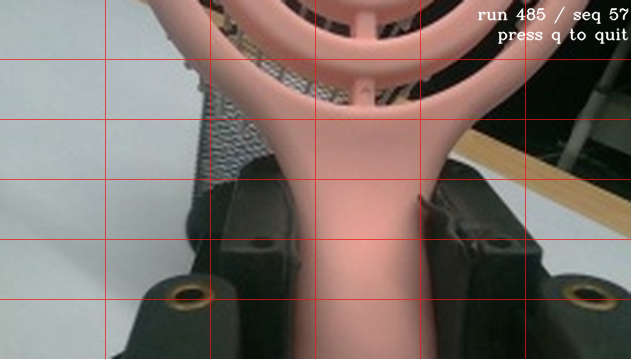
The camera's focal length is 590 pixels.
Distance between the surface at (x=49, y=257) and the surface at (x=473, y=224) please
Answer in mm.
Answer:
Somewhere around 234 mm.
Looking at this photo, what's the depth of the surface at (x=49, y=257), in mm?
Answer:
The camera is 264 mm from the surface at (x=49, y=257).
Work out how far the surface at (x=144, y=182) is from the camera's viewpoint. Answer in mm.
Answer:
327 mm, roughly.
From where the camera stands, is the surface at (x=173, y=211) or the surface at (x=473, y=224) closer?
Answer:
Going with the surface at (x=473, y=224).
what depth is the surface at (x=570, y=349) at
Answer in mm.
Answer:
61 mm or so.
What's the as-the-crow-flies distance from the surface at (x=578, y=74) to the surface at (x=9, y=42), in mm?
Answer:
About 1469 mm apart.
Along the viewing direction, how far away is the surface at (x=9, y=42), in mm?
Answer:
436 mm from the camera.
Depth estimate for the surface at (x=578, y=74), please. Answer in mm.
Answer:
Around 1560 mm.
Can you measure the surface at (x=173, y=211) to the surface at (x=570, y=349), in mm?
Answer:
Roughly 268 mm.
